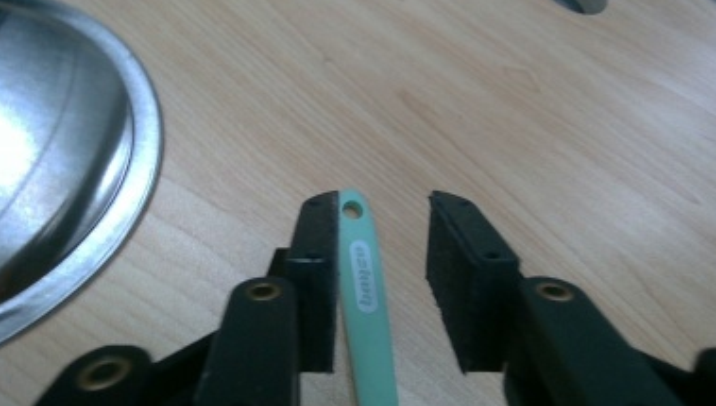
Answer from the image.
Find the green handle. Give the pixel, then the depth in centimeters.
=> 367,304, 13.5cm
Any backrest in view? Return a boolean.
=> false
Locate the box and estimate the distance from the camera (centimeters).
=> box not visible
